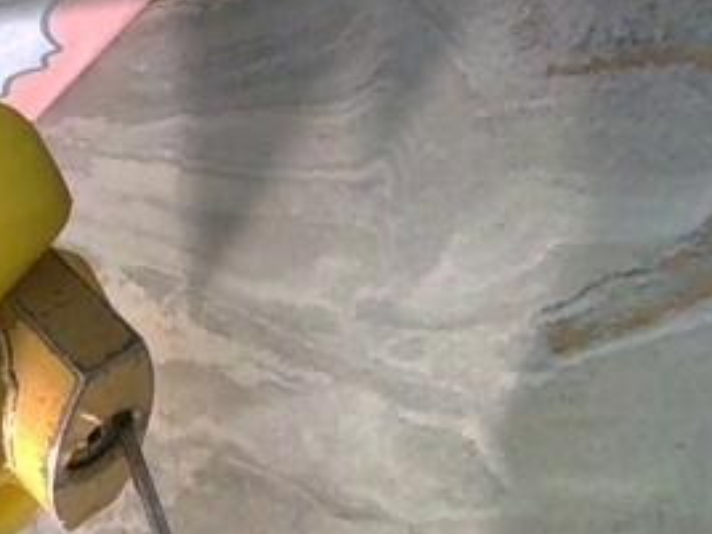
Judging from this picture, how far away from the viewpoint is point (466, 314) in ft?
0.31

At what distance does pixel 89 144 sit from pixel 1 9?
2.6 centimetres

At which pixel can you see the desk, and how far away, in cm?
[633, 139], 8.4 cm

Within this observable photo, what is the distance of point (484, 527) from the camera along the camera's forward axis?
0.09m

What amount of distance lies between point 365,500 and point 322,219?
29 mm

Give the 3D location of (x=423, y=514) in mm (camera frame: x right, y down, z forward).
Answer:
(6, 23, 98)

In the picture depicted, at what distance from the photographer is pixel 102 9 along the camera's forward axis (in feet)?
0.45

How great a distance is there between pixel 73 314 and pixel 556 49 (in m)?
0.05

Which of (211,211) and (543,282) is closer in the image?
(543,282)

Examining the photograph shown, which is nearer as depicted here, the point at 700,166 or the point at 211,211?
the point at 700,166

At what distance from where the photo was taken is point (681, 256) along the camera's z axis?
0.08 meters

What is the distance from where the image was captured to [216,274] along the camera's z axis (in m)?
0.12

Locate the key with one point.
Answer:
(158,524)

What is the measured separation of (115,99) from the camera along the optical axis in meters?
0.15

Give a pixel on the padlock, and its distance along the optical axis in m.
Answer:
[70, 399], 0.084 m

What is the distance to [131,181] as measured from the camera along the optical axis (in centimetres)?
14.1

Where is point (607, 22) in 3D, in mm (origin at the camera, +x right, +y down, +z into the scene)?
(20, -20, 86)

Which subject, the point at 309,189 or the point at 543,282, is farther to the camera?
the point at 309,189

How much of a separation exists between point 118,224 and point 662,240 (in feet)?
0.27

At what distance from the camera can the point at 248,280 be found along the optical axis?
12.0 centimetres
